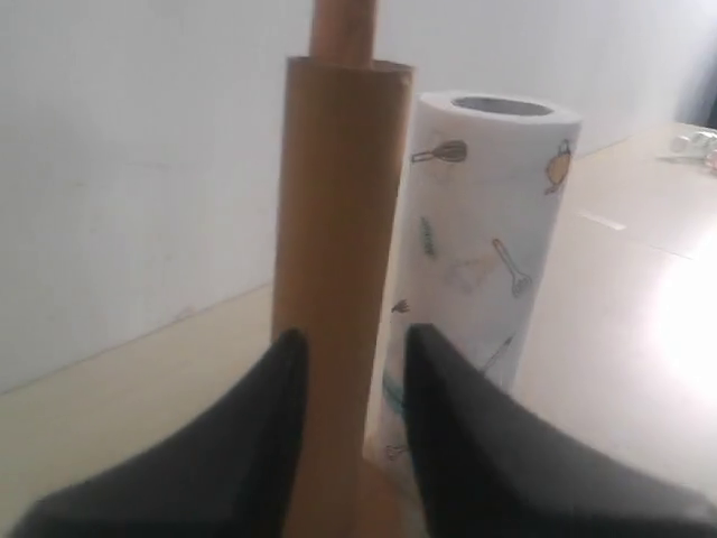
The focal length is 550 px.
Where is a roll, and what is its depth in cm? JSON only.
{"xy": [491, 156], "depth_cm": 25.3}
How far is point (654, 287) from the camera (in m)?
0.657
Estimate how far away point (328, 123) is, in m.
0.192
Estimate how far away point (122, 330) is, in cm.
47.2
